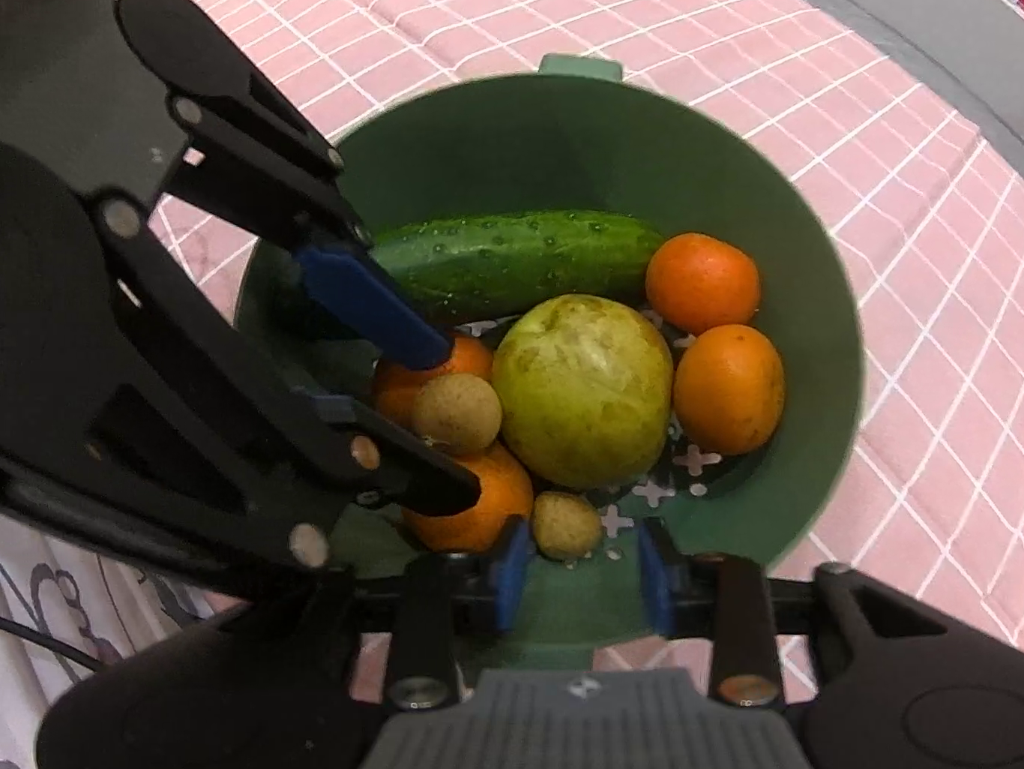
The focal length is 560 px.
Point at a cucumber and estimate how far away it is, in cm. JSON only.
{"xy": [462, 268], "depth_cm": 17.5}
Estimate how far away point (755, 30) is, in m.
0.357
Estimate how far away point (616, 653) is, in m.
0.201
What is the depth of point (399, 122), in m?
0.183
